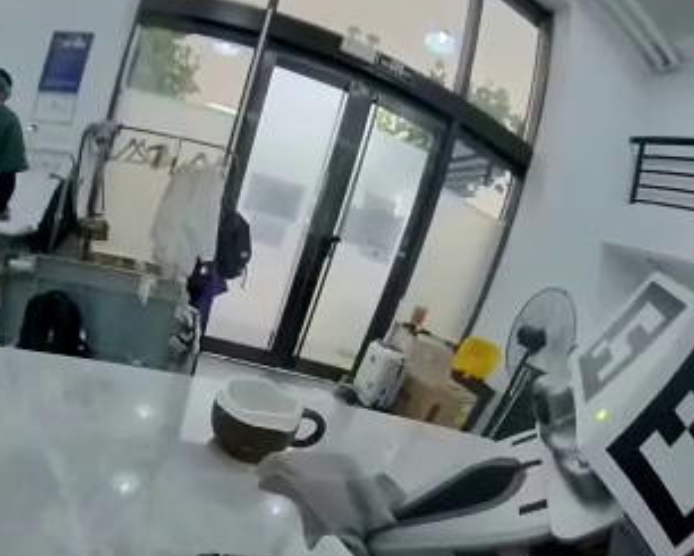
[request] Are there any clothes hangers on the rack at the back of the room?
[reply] Yes, there are.
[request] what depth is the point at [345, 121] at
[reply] It's roughly 285 centimeters from the lens.
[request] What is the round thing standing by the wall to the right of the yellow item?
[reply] A fan
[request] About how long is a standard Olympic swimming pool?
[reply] An Olympic swimming pool is 50 metres long.
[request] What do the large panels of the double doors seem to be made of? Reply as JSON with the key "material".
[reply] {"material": "glass"}
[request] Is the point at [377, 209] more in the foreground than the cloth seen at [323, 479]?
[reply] No
